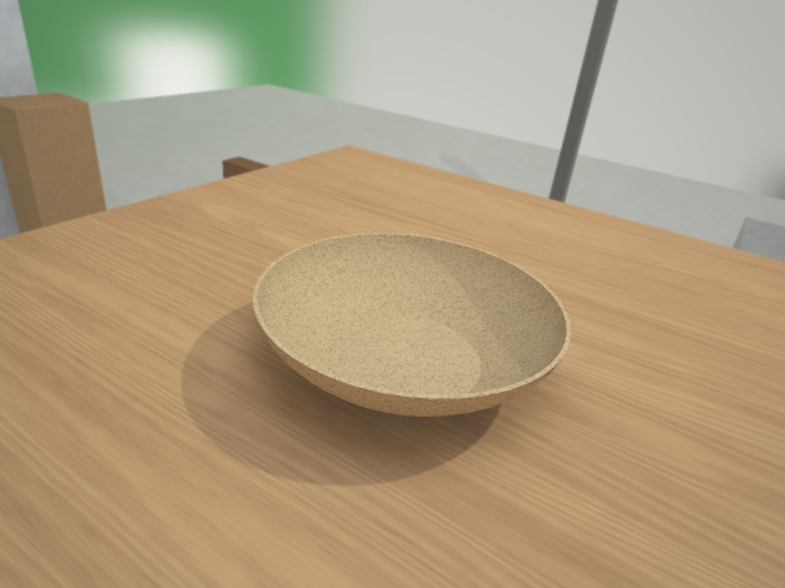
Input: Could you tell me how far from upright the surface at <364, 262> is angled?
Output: about 40°
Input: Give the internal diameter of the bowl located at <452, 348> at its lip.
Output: about 16 centimetres
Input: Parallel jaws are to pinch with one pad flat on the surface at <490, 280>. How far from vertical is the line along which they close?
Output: about 53°
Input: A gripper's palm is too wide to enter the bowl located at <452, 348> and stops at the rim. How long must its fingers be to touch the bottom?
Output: about 4 centimetres
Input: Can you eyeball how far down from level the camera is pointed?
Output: about 29°
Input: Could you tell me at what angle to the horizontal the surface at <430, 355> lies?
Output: about 0°
